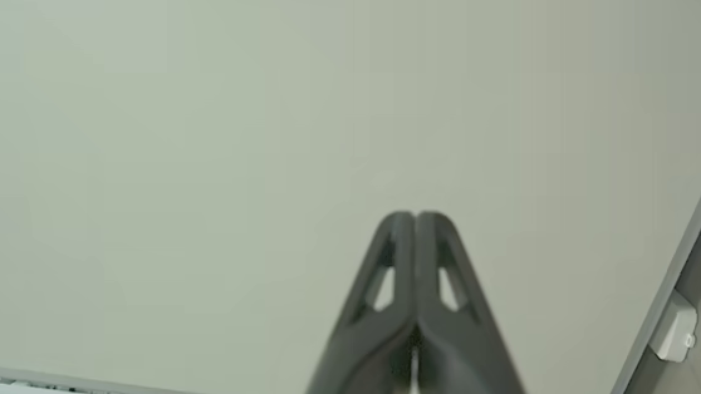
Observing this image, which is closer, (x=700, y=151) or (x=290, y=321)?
(x=700, y=151)

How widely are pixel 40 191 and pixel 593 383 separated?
84.0cm

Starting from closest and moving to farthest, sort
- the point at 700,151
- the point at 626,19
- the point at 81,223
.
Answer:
the point at 626,19, the point at 700,151, the point at 81,223

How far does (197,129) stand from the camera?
76.9cm

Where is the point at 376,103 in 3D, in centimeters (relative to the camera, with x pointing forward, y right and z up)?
(72.9, 3.0, 11.1)

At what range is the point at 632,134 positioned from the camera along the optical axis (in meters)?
0.718

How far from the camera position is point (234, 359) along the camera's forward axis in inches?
37.69

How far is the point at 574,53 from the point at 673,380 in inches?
22.04

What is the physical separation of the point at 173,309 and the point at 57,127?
29.8 cm

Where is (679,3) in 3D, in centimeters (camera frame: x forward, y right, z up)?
(63.7, 36.0, 21.5)

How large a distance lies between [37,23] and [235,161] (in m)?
0.263

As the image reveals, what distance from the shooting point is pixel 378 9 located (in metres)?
0.674

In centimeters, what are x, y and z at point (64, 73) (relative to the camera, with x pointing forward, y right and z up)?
(74.8, -33.0, 14.4)

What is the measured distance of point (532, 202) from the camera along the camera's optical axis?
77.7 centimetres

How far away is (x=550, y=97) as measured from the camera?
0.703 metres

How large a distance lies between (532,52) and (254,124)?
33.9 centimetres

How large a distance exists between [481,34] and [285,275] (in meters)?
0.422

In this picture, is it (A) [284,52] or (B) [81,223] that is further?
(B) [81,223]

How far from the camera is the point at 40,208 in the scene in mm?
848

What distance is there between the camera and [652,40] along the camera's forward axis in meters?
0.659

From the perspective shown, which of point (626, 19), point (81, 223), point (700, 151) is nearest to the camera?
point (626, 19)

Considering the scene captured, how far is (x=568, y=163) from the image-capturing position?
74.5 centimetres
